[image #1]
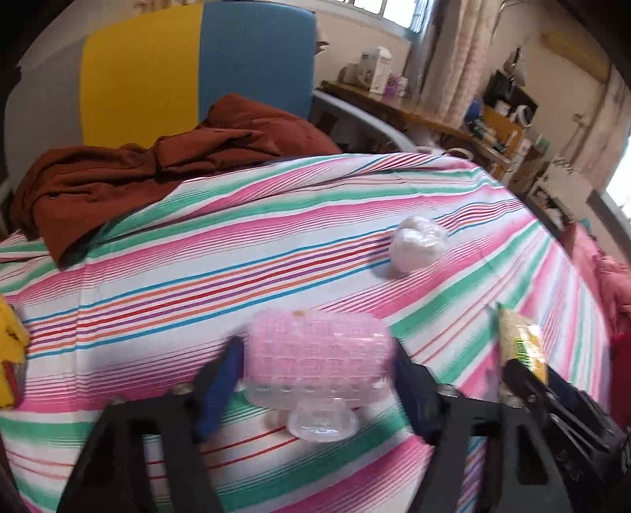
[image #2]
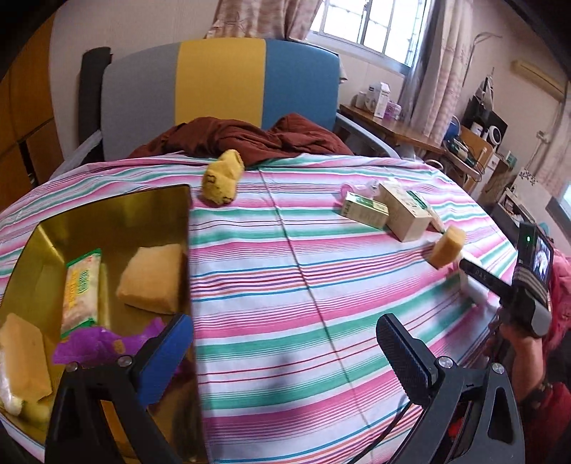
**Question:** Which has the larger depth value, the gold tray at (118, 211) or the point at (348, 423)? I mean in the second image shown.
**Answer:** gold tray at (118, 211)

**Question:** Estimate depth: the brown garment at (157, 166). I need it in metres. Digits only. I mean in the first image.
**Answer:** 0.174

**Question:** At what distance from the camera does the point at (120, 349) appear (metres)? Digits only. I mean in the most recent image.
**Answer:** 0.113

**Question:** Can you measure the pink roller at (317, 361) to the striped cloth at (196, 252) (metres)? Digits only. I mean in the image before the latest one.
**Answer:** 0.111

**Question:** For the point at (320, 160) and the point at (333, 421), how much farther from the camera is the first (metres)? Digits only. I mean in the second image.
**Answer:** 0.309

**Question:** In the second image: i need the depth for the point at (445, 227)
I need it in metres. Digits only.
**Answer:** 0.363

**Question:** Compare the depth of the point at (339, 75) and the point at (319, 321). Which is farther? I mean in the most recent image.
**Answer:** point at (339, 75)

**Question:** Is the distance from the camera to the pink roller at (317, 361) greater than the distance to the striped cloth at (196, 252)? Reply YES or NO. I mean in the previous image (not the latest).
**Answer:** NO.

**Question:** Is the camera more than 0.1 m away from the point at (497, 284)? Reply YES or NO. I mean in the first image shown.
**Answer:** YES.

